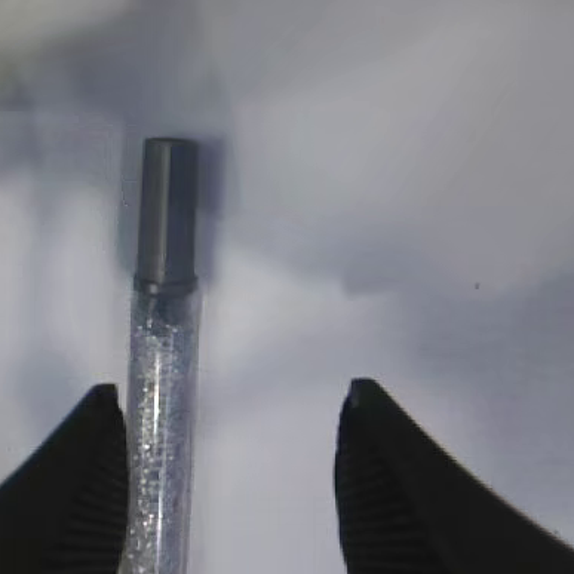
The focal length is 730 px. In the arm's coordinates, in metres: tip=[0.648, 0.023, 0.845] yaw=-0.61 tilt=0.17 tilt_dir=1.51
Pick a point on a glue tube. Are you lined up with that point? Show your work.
Glue tube: pixel (160, 413)
Where the gripper would land: (241, 306)
Gap right in the picture ≈ -0.018 m
Gap up in the picture ≈ -0.022 m
Picture right, in the arm's axes = (cos(yaw), sin(yaw)) = (cos(-0.61), sin(-0.61)) = (0.820, -0.573)
Picture up, in the arm's axes = (-sin(yaw), cos(yaw)) = (0.573, 0.820)
Move = gap right * picture right + gap up * picture up = -0.018 * (0.820, -0.573) + (-0.022) * (0.573, 0.820) = (-0.027, -0.008) m
Goal = tip + move = (0.648, 0.023) + (-0.027, -0.008) = (0.621, 0.015) m
Length of the move = sqrt((-0.027)^2 + (-0.008)^2) = 0.028 m
Lined up (within 0.02 m)? 0.028 >= 0.02, so no
